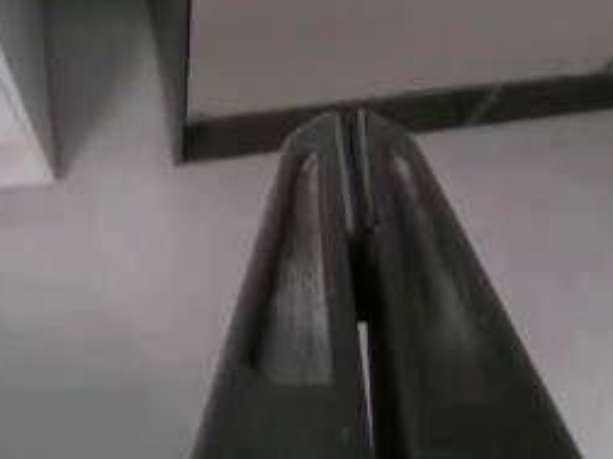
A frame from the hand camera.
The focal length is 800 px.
Estimate depth: the spot at pixel <441, 144>. Give it in cm.
Answer: 125.8 cm
From where the camera is, is the spot at pixel <115, 205> the more distant one compared to the spot at pixel <237, 76>? (Y/N)
Answer: Y
How much distance separates the camera from the spot at pixel <79, 103>, in cm?
Answer: 114.9 cm
For this image, determine the depth of the spot at pixel <611, 341>. Give it in cm.
Answer: 125.9 cm
Can you measure the spot at pixel <611, 341> to the spot at pixel <441, 144>, in cm?
Answer: 40.2 cm
Where along the depth axis is the spot at pixel <156, 426>, counting from the camera, in cm?
Answer: 109.2 cm
How far are the spot at pixel <288, 103> and the spot at pixel <115, 205> from each other, in cm?
Answer: 29.9 cm
How far does the spot at pixel <288, 103> lie from the point of view of this shot, in cm?
Answer: 102.8 cm
